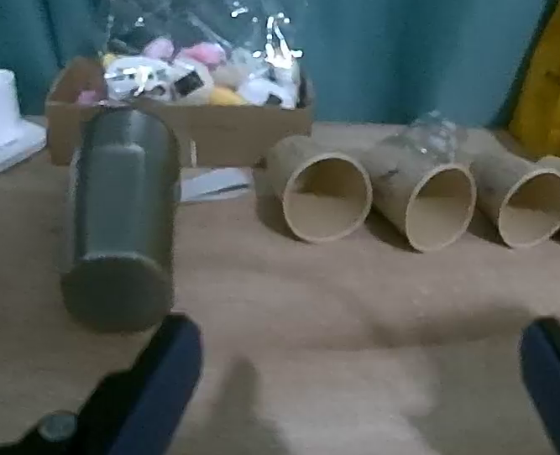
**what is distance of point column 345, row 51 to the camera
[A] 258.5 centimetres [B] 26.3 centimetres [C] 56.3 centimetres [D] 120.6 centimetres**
C

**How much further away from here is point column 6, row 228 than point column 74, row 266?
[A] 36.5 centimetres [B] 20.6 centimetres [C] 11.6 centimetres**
C

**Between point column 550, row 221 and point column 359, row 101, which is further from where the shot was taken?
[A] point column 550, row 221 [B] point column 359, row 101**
B

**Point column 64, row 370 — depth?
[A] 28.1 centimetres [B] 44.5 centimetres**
A

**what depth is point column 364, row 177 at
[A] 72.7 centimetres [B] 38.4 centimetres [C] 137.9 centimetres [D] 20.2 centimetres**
B

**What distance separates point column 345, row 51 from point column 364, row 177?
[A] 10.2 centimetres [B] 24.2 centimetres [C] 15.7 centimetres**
B

